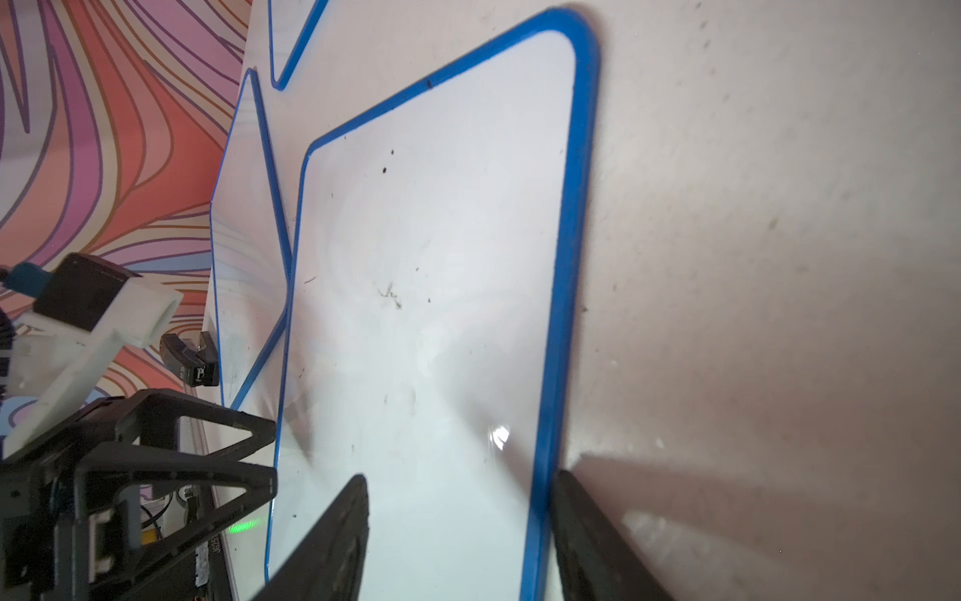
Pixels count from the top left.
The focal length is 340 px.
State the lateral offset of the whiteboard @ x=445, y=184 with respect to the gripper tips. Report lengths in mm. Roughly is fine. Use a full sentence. Laterally, the whiteboard @ x=445, y=184 lies away from the gripper tips by 9 mm to the left.
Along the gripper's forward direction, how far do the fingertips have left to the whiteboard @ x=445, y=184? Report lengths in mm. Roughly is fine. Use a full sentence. The axial distance from the jaws to the whiteboard @ x=445, y=184 is 84 mm.
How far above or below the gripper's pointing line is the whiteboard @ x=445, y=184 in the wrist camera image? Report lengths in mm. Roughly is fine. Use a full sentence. From the hand camera's perspective, the whiteboard @ x=445, y=184 is offset from the gripper centerline by 65 mm up.
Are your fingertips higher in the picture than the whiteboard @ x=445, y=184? No.
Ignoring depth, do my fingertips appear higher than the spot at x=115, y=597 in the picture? Yes.
